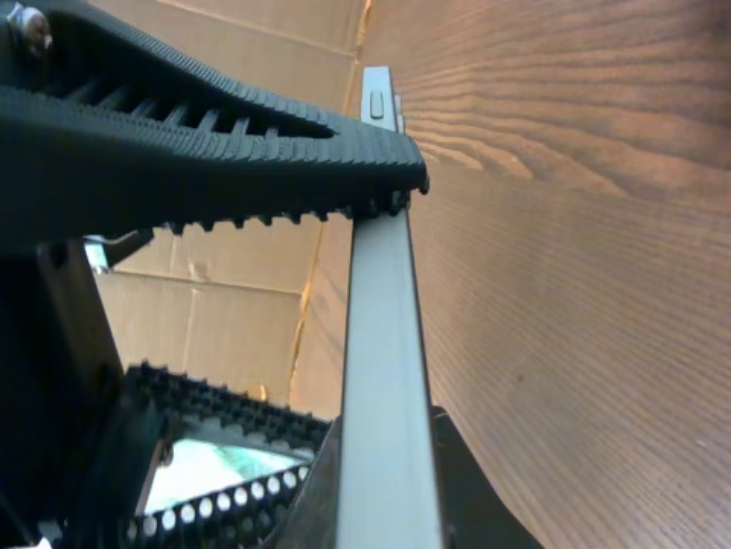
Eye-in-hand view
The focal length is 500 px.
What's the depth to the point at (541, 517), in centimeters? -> 24.7
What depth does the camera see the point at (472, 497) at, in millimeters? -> 65
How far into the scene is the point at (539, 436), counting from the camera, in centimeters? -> 25.7
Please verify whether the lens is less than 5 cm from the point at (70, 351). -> no
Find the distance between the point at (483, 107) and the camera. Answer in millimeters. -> 367
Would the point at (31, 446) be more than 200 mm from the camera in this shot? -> no
